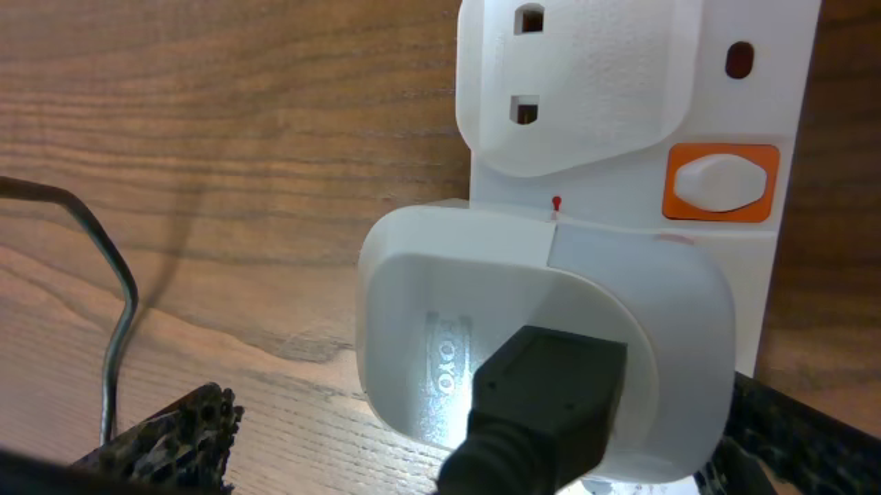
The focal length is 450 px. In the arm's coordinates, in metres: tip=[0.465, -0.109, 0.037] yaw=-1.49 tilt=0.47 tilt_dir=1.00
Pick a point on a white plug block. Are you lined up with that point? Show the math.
White plug block: at (688, 344)
Where the gripper would land: (435, 409)
Error right in the picture ≈ 0.044 m
Error up in the picture ≈ 0.025 m
Picture right, in the arm's axes = (cos(yaw), sin(yaw)) = (cos(-1.49), sin(-1.49)) = (0.081, -0.997)
Picture up, in the arm's axes = (-sin(yaw), cos(yaw)) = (0.997, 0.081)
Move = error right · picture right + error up · picture up = 0.044 · (0.081, -0.997) + 0.025 · (0.997, 0.081) = (0.028, -0.042) m
Target = tip + move = (0.465, -0.109) + (0.028, -0.042) = (0.493, -0.151) m
Length of the move = √(0.028² + (-0.042)²) = 0.050 m
Lined up (within 0.02 m)? 0.050 ≥ 0.02, so no
